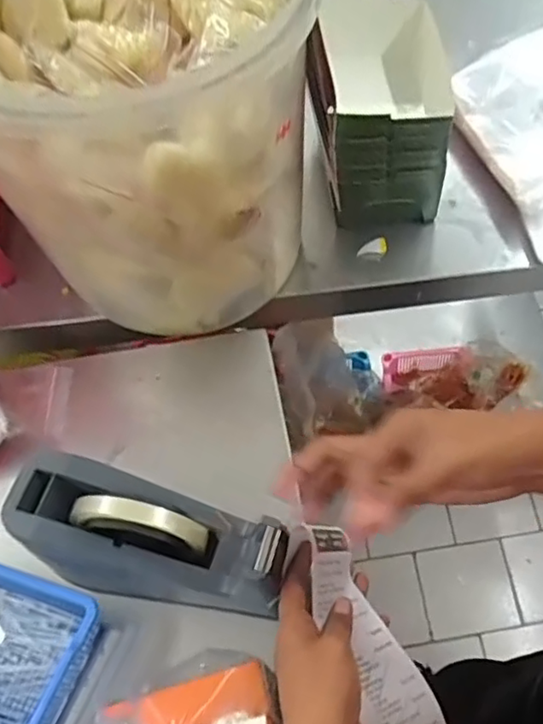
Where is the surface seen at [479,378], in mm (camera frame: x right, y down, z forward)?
(418, 37, 1190)

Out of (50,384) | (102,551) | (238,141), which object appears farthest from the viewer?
(50,384)

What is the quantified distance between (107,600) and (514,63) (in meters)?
0.715

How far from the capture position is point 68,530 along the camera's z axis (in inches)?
16.74

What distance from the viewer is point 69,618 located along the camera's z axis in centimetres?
47.3

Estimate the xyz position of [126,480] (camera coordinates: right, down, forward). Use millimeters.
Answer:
(-103, 90, 454)

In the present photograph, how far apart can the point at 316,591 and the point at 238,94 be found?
33.0 cm

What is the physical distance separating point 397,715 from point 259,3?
0.492 m

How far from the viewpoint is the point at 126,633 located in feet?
1.590

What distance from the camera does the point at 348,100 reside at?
0.740m

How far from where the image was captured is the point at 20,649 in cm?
46.2

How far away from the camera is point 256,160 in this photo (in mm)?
503

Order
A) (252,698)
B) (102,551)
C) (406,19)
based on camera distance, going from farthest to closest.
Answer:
(406,19) > (102,551) > (252,698)

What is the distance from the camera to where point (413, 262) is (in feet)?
2.150

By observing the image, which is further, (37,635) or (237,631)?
(237,631)

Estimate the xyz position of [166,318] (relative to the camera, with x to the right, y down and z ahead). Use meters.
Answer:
(-0.093, -0.033, 0.609)

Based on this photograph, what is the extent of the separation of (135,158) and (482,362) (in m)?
0.954

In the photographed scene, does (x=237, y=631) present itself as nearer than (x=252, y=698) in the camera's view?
No

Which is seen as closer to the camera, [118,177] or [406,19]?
[118,177]

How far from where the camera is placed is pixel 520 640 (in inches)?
42.92

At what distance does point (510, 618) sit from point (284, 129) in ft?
3.439

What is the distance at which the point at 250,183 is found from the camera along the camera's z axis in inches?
20.36

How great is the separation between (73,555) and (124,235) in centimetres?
23.7
